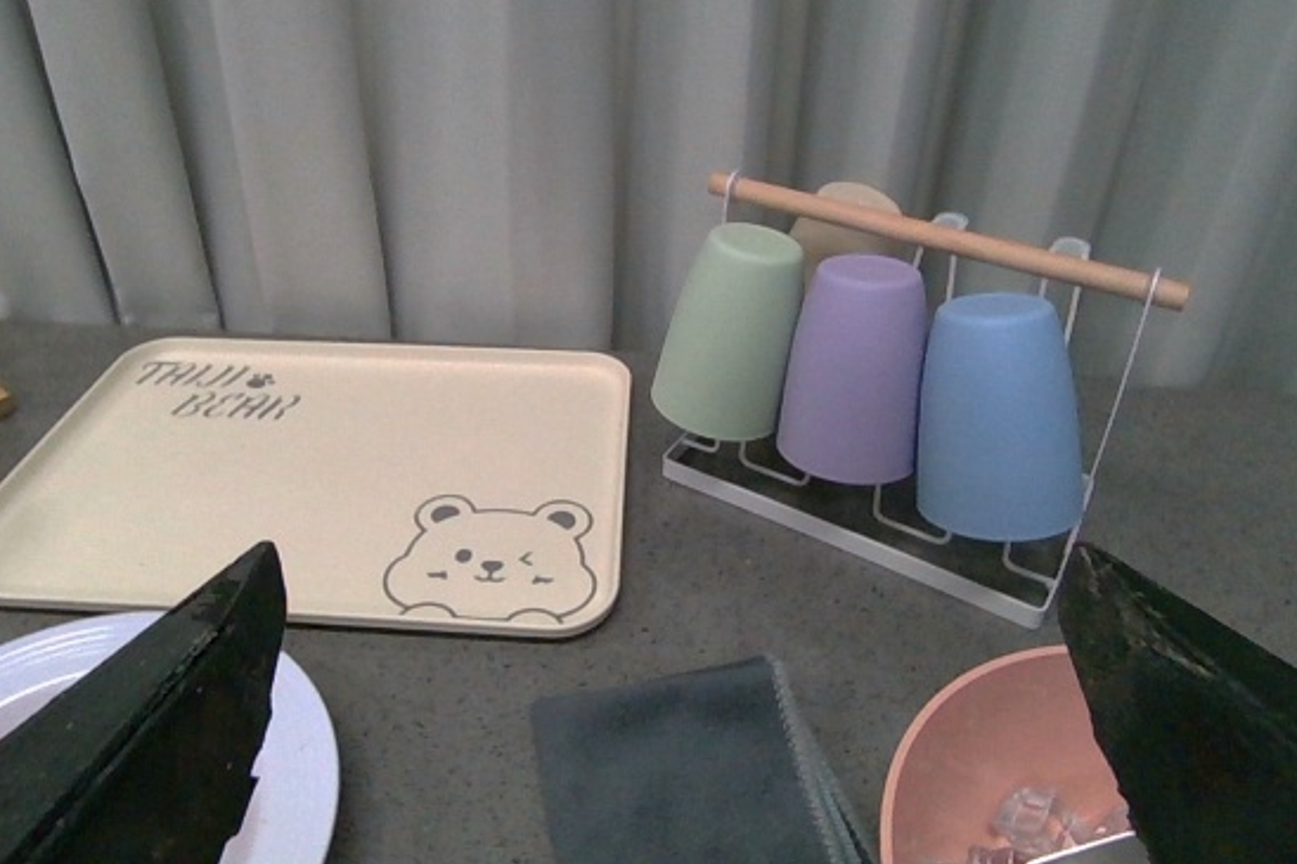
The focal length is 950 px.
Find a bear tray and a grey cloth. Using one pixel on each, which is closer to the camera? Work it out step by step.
Bear tray: at (294, 462), depth: about 61.5 cm
Grey cloth: at (682, 782), depth: about 40.0 cm
Depths: 40.0 < 61.5
Closer to the camera: grey cloth
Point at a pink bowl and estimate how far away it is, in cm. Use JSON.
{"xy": [978, 772], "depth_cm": 34.9}
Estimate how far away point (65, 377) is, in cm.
70.8
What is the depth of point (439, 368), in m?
0.72
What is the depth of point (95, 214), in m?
0.70
